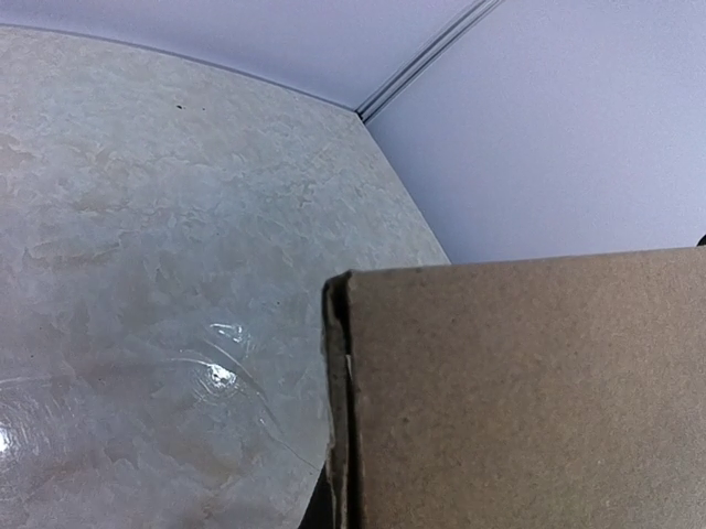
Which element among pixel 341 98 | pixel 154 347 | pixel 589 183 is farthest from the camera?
pixel 341 98

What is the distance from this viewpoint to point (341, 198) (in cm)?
55.3

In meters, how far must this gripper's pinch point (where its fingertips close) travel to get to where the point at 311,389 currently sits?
0.248

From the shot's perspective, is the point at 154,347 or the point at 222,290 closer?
the point at 154,347

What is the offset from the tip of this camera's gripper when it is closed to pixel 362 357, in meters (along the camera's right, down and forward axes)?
(0.000, -0.038, -0.043)

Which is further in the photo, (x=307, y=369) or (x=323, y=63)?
(x=323, y=63)

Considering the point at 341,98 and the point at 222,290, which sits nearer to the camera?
the point at 222,290

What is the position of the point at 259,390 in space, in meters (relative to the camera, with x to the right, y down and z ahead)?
(-0.076, 0.100, 0.295)

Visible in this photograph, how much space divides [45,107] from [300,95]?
18.45 inches

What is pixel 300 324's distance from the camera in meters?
0.367

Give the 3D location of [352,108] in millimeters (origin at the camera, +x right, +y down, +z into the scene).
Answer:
(-4, -358, 844)

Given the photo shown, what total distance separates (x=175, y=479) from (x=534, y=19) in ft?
2.934

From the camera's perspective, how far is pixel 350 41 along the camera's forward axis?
641mm

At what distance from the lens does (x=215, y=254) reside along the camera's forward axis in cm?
34.0

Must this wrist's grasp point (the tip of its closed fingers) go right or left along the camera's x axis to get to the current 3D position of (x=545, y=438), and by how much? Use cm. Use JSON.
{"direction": "right", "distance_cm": 2.6}

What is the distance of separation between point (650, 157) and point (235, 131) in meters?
0.668

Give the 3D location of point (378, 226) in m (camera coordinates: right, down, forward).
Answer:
(0.037, -0.058, 0.583)

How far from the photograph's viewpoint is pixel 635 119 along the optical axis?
530 mm

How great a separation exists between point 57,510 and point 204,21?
0.592 m

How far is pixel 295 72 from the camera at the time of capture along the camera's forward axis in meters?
0.657

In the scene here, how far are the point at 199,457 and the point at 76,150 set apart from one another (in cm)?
28.0

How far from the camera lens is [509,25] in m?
0.652

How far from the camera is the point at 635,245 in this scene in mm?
554

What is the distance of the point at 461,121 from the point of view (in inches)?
29.31

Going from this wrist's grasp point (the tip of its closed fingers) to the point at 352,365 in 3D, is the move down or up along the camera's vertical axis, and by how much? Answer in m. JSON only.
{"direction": "up", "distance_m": 0.037}

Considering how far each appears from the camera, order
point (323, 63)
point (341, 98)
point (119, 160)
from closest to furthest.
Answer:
1. point (119, 160)
2. point (323, 63)
3. point (341, 98)

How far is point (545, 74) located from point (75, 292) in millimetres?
791
